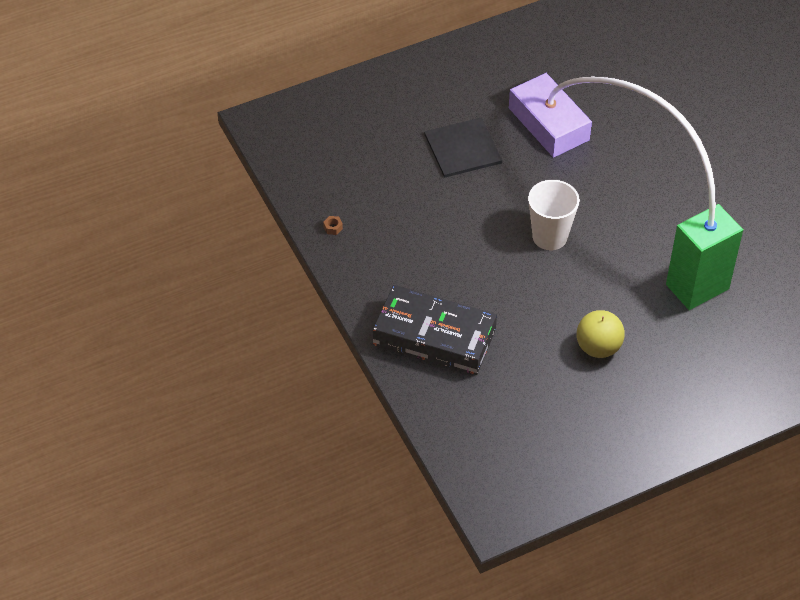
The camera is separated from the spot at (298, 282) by three hundred fifty-nine centimetres.
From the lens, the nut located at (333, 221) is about two hundred seventy-nine centimetres away.
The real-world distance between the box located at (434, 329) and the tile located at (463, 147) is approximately thirty-nine centimetres.
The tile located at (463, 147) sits two hundred eighty-eight centimetres from the camera.
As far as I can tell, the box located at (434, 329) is two hundred sixty-three centimetres from the camera.
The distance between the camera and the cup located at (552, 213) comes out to two hundred seventy-eight centimetres.
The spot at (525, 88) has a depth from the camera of two hundred ninety-one centimetres.
